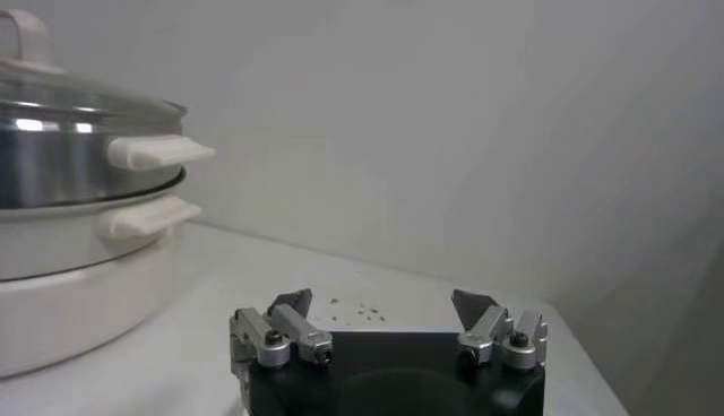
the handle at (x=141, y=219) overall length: 9 centimeters
